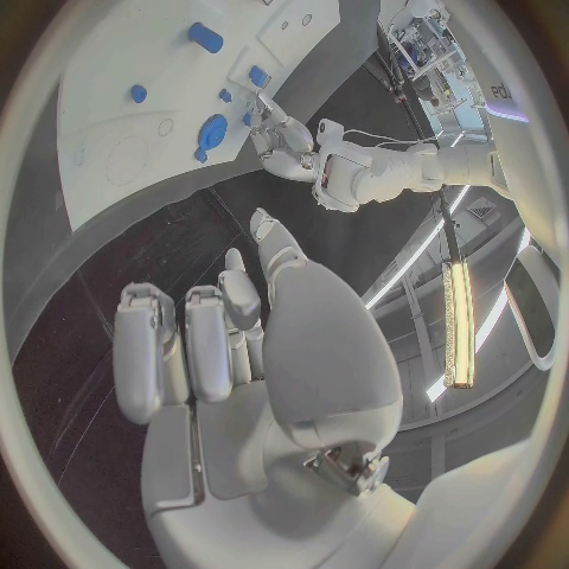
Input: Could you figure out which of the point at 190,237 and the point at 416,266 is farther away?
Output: The point at 416,266
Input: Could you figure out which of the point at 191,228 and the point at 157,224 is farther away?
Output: The point at 191,228
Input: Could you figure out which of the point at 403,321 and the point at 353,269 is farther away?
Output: The point at 403,321
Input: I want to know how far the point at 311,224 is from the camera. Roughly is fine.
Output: 106 cm
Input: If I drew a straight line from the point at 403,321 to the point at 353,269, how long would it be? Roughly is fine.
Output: 209 cm
